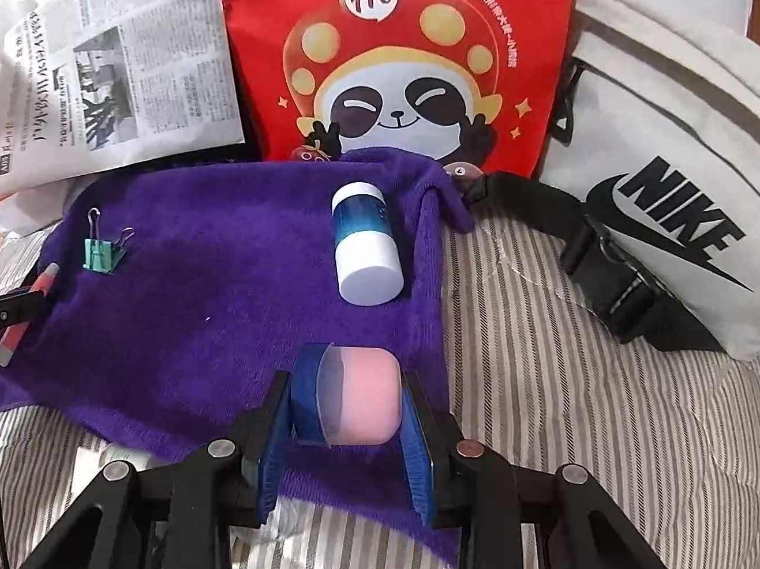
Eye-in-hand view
1. Is the small white cap at (368, 267) too wide for the robot's fingers, which open to 0.9 inches? Return a boolean.
True
2. Determine whether the pink eraser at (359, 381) is down or up from the red panda bag at (403, 25) in the image.
Down
3. quick depth q: does the pink eraser need to go farther from the cam or closer to the cam to get to the small white cap at (368, 267)?
Farther
4. Taking the pink eraser as the starting point, is the small white cap at (368, 267) up or down in the frame?
Up
5. Which way, closer to the camera or farther from it, must the red panda bag at (403, 25) be carried to arrive at the pink eraser?
Closer
